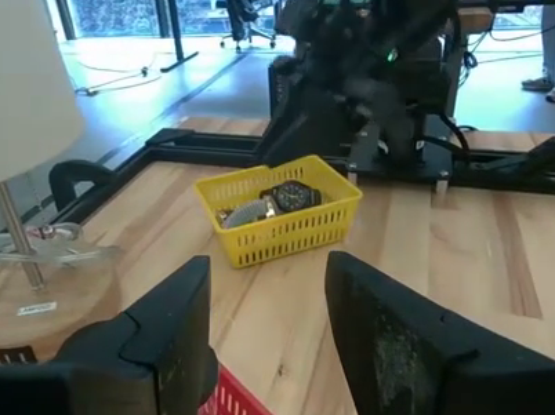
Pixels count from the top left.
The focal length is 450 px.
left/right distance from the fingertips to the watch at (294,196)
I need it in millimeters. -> right 58 millimetres
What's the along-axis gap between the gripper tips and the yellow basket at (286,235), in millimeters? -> 304 millimetres
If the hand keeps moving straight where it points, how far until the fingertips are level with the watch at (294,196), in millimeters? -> 370 millimetres
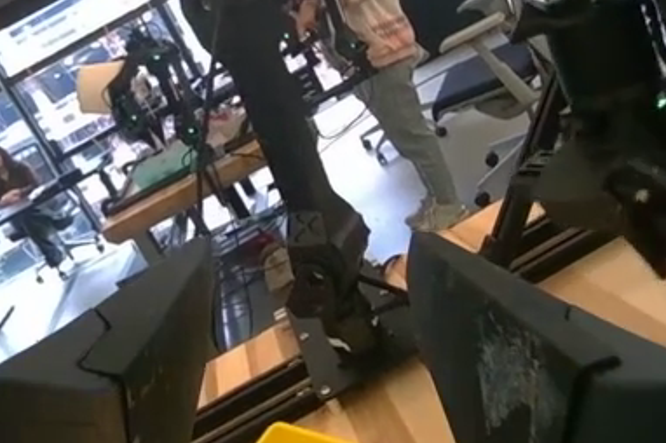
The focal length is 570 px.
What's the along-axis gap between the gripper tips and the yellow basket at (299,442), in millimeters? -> 257 millimetres
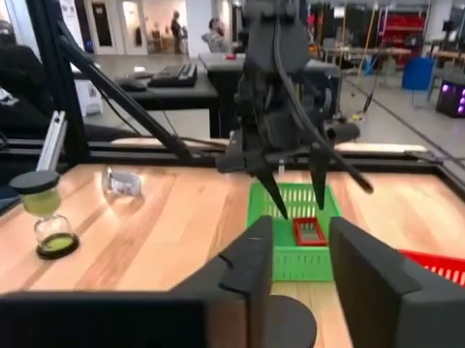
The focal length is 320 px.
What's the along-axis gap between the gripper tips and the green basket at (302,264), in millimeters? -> 189 millimetres
